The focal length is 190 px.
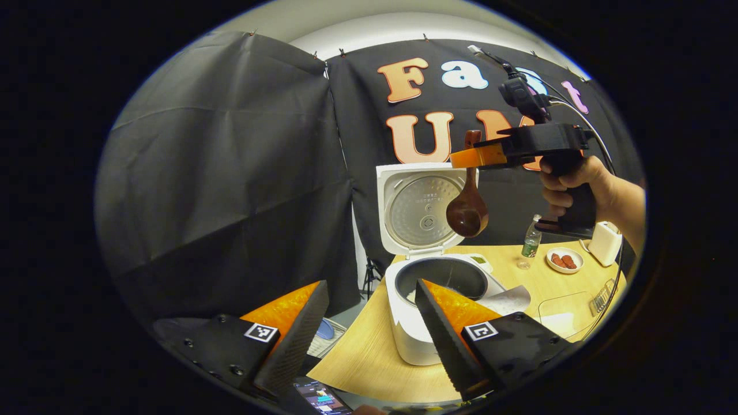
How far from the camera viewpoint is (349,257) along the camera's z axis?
3.494 ft

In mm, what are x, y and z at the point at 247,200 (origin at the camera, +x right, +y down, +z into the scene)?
(-378, -34, 483)

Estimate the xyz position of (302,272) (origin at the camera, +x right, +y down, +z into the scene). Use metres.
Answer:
(-0.284, 0.302, 0.710)

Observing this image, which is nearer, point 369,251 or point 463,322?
point 463,322

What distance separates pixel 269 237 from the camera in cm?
56.6

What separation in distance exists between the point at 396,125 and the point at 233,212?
82.2 centimetres

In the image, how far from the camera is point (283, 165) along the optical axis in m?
0.61

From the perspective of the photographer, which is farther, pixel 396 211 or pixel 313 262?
pixel 313 262

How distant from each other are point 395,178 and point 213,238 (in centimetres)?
52.8

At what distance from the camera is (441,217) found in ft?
1.37

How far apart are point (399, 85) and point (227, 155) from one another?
2.826 feet

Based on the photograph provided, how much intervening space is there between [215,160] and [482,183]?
3.318 feet

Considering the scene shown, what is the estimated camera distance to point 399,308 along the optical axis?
0.28 meters

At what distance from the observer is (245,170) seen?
0.47m

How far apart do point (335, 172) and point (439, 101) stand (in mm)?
664

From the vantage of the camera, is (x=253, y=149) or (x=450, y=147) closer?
(x=253, y=149)

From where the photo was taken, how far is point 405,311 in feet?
0.87

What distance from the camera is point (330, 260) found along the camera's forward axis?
34.92 inches

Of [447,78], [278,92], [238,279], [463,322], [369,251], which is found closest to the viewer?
[463,322]

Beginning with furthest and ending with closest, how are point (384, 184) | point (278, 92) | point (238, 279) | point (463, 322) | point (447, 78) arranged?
point (447, 78) → point (278, 92) → point (238, 279) → point (384, 184) → point (463, 322)

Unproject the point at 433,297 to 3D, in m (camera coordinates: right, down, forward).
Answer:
(0.044, 0.069, 0.109)

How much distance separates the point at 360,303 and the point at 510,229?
1.25 metres

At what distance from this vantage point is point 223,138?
1.273 feet
